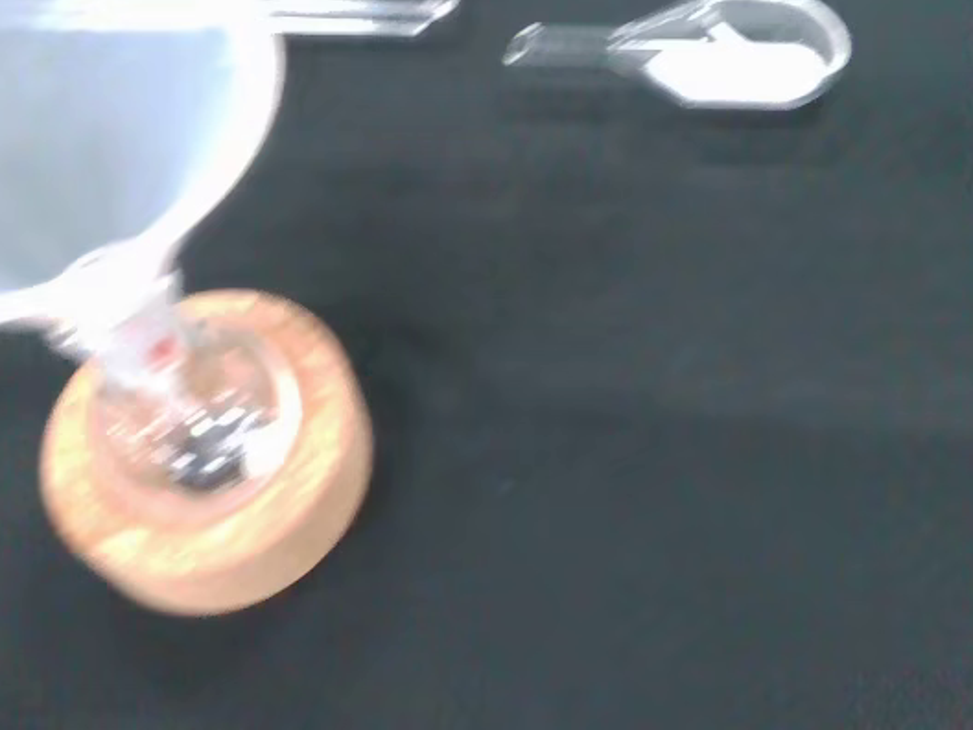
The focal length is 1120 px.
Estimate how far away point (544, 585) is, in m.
0.29
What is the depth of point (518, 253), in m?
0.34
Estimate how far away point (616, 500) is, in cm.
30.2
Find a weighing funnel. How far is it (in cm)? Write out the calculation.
Location: (730, 52)
Edges: (507, 48), (850, 48)
Apparent span = 850 - 507 = 343 px
Physical span: about 11.2 cm
Depth = focal length * physical span / apparent span = 1120 * 11.2 / 343 = 36.6 cm
